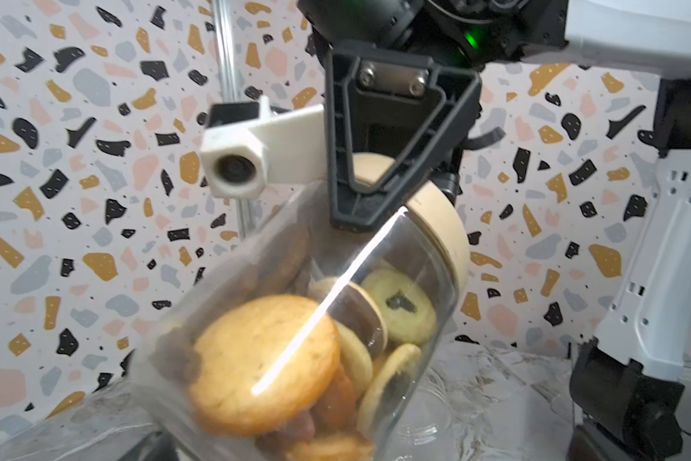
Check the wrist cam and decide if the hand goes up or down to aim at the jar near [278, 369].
up
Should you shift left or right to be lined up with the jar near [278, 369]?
left
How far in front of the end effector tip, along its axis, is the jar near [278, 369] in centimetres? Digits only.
1.0
